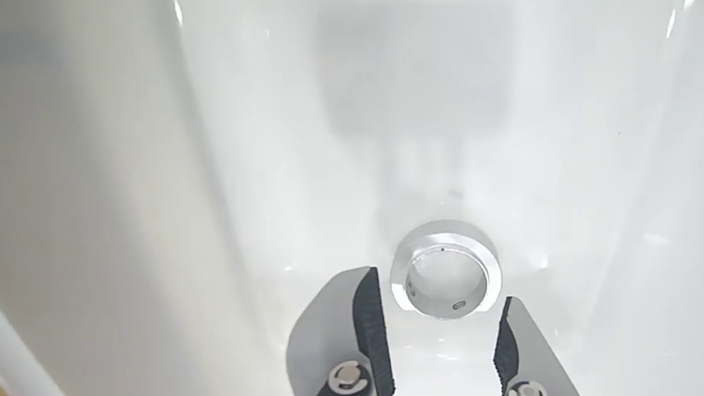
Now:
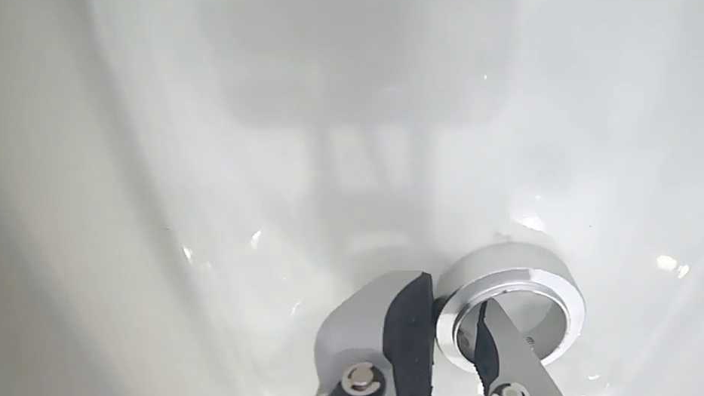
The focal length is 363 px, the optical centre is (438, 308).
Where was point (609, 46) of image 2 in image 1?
[505, 53]
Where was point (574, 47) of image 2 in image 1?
[482, 55]
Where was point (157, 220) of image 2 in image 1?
[222, 185]
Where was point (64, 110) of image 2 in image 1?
[170, 111]
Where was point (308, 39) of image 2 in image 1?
[318, 62]
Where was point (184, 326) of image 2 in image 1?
[235, 268]
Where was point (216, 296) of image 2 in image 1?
[258, 243]
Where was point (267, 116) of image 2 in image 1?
[294, 111]
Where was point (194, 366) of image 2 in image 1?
[239, 304]
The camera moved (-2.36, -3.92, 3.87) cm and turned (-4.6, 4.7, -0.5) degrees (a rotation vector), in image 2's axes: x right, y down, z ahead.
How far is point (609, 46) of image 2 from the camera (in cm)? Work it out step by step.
Same point in image 1: (505, 53)
Lens distortion: too large to triangulate
Depth by eye ≈ 7.6 cm
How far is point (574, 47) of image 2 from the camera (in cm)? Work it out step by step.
Same point in image 1: (482, 55)
Lens distortion: too large to triangulate
Depth by eye ≈ 7.6 cm
